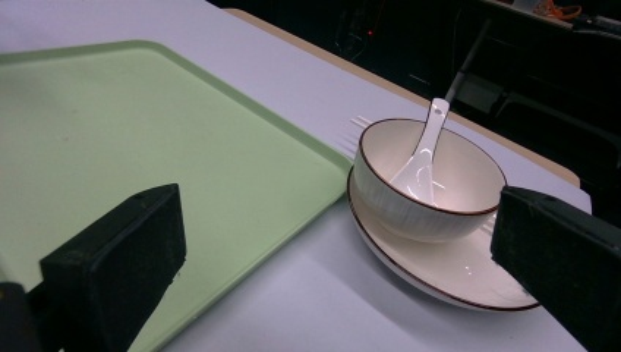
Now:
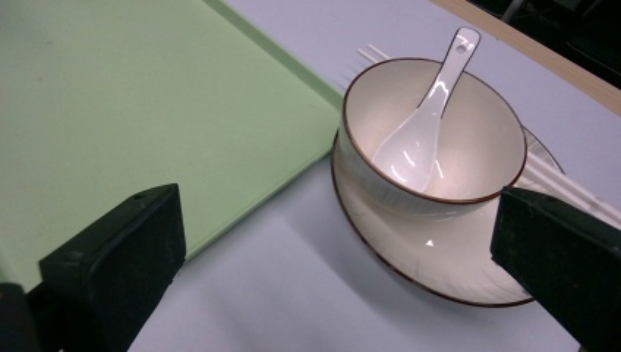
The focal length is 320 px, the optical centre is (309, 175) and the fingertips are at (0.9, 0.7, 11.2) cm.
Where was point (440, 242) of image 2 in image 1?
[447, 266]
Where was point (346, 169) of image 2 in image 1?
[363, 206]
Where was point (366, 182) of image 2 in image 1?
[388, 206]
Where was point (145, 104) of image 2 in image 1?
[167, 161]
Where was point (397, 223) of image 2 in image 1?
[410, 252]
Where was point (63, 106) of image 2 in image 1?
[88, 161]
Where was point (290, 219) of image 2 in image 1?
[315, 256]
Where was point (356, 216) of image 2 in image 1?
[378, 243]
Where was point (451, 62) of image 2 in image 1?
[433, 121]
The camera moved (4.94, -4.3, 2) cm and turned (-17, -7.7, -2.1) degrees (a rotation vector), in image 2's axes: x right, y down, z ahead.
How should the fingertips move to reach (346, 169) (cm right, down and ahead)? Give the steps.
In image 1: (363, 206)
Lens distortion: small
With the camera's turn undone = (363, 206) rotated by (17, 7.7, 2.1) degrees = (411, 112)
Parallax in x = 411 - 346 = 65 px
Pixels from centre = 411 - 309 = 102 px
Depth = (focal length × move right - pixels from centre × move ahead) / parallax = (320 × 4.94 - 102 × 2) / 65 = (1580.8 - 204) / 65 = 1376.8 / 65 = 21.2 cm
Right of the camera = (x - centre x) × depth / focal length = (346 - 309) × 21.2 / 320 = 2.5 cm
Down from the camera = (y - centre y) × depth / focal length = (169 - 175) × 21.2 / 320 = -0.4 cm
From the fingertips = (right, down, depth) - fingertips = (2.5, -0.4, 21.2) - (0.9, 0.7, 11.2) = (1.6, -1.1, 10.0) cm
Between the fingers? no
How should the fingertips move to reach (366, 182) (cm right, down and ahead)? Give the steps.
In image 1: (388, 206)
Lens distortion: small
With the camera's turn undone = (388, 206) rotated by (17, 7.7, 2.1) degrees = (438, 113)
Parallax in x = 438 - 366 = 72 px
Pixels from centre = 438 - 309 = 129 px
Depth = (focal length × move right - pixels from centre × move ahead) / parallax = (320 × 4.94 - 129 × 2) / 72 = (1580.8 - 258) / 72 = 1322.8 / 72 = 18.4 cm
Right of the camera = (x - centre x) × depth / focal length = (366 - 309) × 18.4 / 320 = 3.3 cm
Down from the camera = (y - centre y) × depth / focal length = (182 - 175) × 18.4 / 320 = 0.4 cm
From the fingertips = (right, down, depth) - fingertips = (3.3, 0.4, 18.4) - (0.9, 0.7, 11.2) = (2.4, -0.3, 7.2) cm
Between the fingers? no
